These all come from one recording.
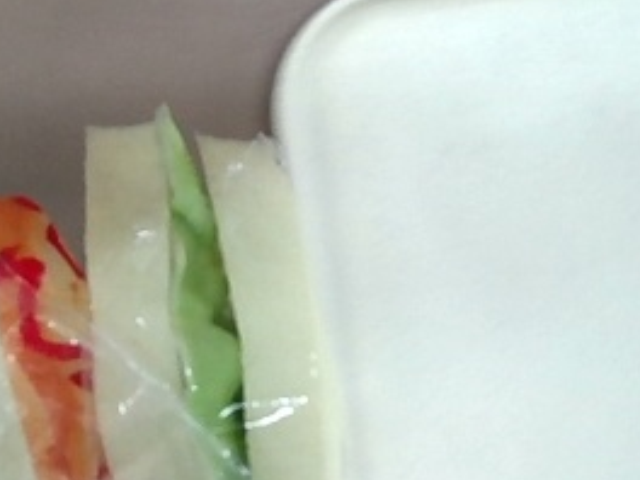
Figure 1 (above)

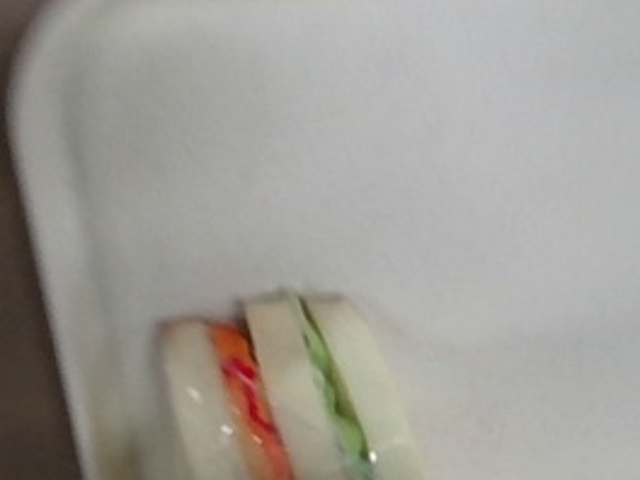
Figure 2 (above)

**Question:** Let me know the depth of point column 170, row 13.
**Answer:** 20.8 cm.

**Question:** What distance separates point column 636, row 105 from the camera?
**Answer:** 22.9 cm.

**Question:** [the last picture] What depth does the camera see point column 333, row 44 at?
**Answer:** 21.5 cm.

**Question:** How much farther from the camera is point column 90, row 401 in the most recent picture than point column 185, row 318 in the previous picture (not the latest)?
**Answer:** 9.1 cm.

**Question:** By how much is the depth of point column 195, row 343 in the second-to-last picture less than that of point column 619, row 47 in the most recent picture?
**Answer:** 9.7 cm.

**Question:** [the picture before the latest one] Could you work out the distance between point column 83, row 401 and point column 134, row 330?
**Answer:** 1.2 cm.

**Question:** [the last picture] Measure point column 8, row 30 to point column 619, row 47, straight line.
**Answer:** 13.7 cm.

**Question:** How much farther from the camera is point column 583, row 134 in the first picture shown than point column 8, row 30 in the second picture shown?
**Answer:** 7.5 cm.

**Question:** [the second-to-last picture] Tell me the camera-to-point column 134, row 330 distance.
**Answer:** 12.8 cm.

